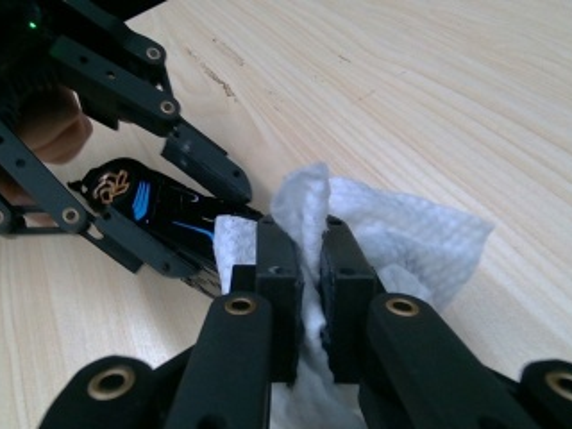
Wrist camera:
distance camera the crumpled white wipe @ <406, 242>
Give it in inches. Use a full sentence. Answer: The distance from the camera to the crumpled white wipe @ <406, 242> is 4.2 in.
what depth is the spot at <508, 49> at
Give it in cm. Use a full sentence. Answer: The z-distance from the camera to the spot at <508, 49> is 25.4 cm.
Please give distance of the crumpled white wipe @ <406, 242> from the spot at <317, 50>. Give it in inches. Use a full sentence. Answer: The crumpled white wipe @ <406, 242> and the spot at <317, 50> sit about 8.9 in from each other.
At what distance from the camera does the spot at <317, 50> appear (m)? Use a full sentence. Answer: The estimated depth of the spot at <317, 50> from the camera is 0.293 m.
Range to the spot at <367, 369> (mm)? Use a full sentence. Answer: In this image, the depth of the spot at <367, 369> is roughly 73 mm.
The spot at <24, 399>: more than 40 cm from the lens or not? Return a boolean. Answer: False
